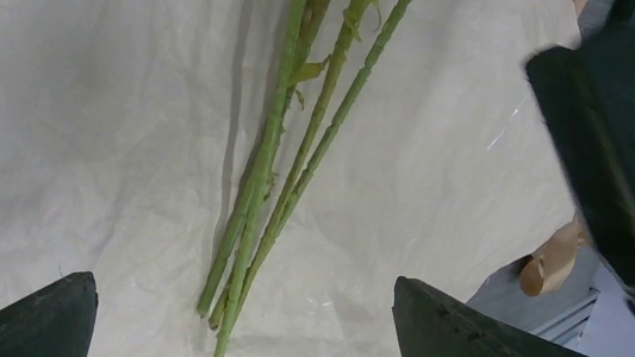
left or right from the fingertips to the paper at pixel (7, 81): left
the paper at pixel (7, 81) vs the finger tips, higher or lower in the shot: higher
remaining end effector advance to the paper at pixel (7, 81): 0.049 meters
